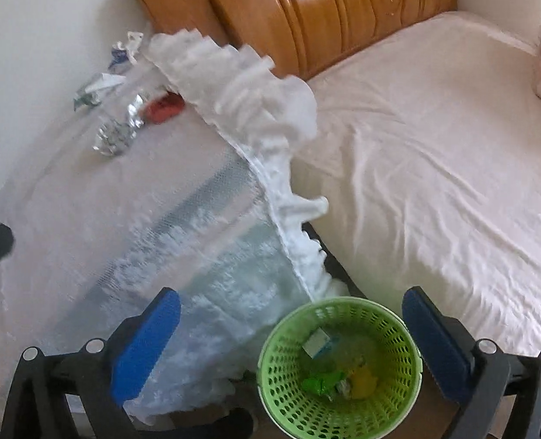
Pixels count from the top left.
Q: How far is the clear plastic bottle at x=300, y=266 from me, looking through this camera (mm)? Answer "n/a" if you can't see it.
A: n/a
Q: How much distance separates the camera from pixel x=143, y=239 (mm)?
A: Approximately 217 mm.
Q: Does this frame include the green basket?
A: Yes.
